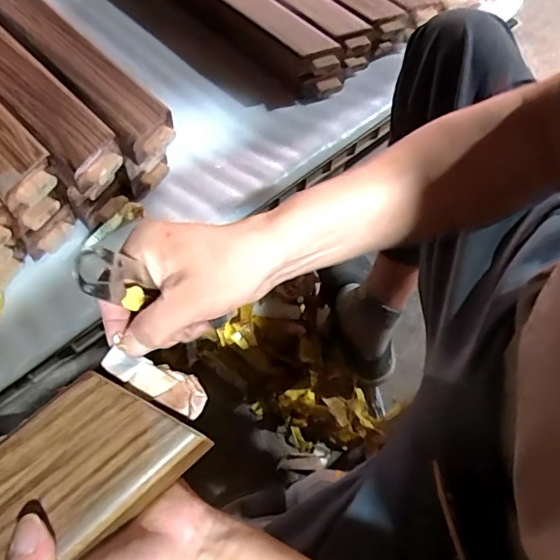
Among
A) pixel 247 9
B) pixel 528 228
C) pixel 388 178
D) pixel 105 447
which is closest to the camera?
pixel 105 447

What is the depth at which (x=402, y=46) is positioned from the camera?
94.5 cm

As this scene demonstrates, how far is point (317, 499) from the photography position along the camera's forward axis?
0.385 m

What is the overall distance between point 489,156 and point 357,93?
0.553 m

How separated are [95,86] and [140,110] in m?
0.078

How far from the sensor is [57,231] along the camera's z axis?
67.7 cm

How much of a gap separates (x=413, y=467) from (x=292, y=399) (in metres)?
0.383

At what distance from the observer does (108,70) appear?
2.312ft

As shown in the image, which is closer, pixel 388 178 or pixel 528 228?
pixel 388 178

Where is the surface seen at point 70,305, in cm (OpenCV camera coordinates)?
(-26.0, 3.1, 61.3)

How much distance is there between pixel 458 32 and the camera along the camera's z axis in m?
0.550

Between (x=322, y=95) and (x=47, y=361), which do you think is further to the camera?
(x=322, y=95)

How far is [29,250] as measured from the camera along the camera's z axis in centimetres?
66.0

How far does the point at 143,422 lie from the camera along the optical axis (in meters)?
0.279

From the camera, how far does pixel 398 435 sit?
0.390 metres

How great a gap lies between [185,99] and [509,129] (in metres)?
0.595

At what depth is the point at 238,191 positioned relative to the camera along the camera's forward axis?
2.368 feet

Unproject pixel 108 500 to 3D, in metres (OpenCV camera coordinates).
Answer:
(-0.091, 0.117, 0.263)

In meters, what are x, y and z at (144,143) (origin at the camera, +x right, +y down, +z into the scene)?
(-0.176, -0.178, 0.646)

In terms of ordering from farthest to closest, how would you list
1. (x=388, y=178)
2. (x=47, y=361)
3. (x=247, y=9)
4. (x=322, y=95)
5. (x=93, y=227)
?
(x=247, y=9) → (x=322, y=95) → (x=93, y=227) → (x=47, y=361) → (x=388, y=178)

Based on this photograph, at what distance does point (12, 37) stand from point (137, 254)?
620mm

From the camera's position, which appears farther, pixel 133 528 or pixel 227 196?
pixel 227 196
